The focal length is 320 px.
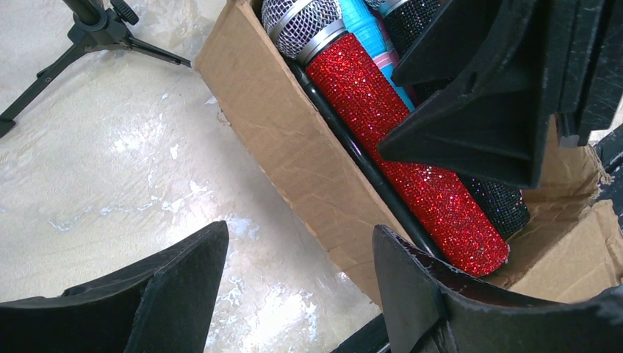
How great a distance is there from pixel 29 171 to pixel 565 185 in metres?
0.429

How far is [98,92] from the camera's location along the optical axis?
0.276 metres

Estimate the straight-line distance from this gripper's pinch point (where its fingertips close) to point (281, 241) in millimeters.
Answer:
159

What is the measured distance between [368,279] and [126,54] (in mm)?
283

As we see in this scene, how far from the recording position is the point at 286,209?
0.998 feet

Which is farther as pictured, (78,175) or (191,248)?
(78,175)

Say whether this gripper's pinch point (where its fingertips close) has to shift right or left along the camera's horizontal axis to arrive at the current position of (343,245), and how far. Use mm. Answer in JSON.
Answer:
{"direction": "right", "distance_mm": 26}

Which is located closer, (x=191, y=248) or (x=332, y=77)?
(x=191, y=248)

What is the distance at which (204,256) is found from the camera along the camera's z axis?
11.5 centimetres

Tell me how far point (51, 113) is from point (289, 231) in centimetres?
23.0

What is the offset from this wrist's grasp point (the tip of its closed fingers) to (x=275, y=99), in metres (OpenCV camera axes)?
(-0.016, -0.070, 0.038)

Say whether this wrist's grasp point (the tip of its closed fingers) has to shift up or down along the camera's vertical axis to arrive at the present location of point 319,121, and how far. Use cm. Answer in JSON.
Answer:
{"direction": "up", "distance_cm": 5.6}

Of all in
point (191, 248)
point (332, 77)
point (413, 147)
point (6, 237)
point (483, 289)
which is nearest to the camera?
point (483, 289)

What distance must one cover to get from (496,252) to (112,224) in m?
0.302

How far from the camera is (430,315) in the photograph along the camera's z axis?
76 millimetres

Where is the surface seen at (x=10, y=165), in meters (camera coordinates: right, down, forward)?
(-0.251, -0.010, 0.258)

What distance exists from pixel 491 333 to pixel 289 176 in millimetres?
164

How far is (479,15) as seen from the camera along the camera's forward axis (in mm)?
164

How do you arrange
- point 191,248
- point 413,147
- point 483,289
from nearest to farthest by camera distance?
1. point 483,289
2. point 191,248
3. point 413,147

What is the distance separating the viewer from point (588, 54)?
94 mm

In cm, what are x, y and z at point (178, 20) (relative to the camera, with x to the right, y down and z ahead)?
(-12.9, -14.7, 29.5)

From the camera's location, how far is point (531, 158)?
0.135 m

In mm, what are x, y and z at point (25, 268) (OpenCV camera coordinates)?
(-236, 74, 255)

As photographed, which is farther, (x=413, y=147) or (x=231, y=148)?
(x=231, y=148)

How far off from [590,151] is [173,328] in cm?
27.2

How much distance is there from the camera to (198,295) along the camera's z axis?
11.0cm

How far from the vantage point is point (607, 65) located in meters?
0.105
